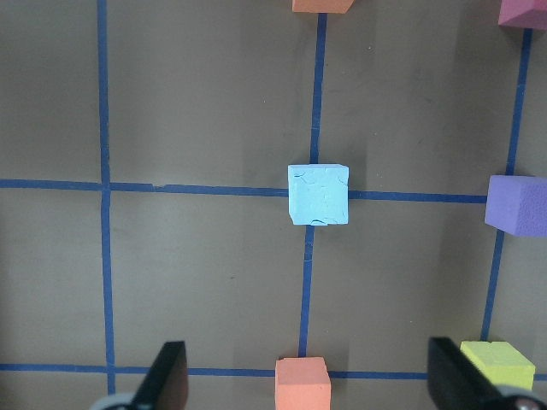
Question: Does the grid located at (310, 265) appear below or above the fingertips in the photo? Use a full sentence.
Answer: The grid located at (310, 265) appears above the fingertips in the photo.

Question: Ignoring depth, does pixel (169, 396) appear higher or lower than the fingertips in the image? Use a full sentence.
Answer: In the image, pixel (169, 396) appears lower than the fingertips.

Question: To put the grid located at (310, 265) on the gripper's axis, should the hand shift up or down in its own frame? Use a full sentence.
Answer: In the tool frame, the vertical direction toward the grid located at (310, 265) is down.

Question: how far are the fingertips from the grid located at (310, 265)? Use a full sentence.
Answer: The straight-line distance between the gripper tips and the grid located at (310, 265) is 33.3 cm.

